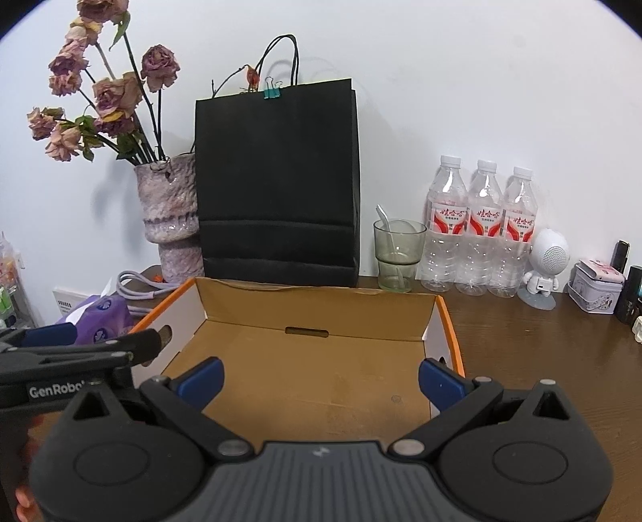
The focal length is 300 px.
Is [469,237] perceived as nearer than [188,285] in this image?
No

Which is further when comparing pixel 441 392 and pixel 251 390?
pixel 251 390

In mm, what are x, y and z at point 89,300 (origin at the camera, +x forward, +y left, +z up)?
(359, 362, -17)

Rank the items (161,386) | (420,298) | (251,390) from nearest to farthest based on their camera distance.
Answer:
(161,386), (251,390), (420,298)

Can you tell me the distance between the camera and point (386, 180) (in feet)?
1.56

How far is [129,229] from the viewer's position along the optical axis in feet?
2.11

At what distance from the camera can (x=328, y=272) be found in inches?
17.47

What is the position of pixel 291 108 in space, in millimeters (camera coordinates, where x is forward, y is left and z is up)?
(356, 43, 249)

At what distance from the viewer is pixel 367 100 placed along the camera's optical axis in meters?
0.41

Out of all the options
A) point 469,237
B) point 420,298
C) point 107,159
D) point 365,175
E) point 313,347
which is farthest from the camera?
point 107,159

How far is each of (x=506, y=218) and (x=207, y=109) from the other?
1.647ft

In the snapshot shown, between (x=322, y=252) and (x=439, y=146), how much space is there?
0.27 m

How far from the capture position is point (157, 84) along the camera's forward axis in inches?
11.97

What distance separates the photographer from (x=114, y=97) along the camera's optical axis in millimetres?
276

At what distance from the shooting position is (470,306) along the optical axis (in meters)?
0.45

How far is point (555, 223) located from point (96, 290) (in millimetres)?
1261

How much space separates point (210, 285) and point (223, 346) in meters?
0.09

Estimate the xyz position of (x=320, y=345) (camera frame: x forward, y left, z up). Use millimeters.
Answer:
(376, 3, -72)

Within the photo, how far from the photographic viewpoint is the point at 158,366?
0.32 m

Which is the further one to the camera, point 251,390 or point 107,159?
point 107,159

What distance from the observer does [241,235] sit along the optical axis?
0.45 m

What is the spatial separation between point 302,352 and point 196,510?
0.33 metres

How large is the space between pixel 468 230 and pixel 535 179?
176mm
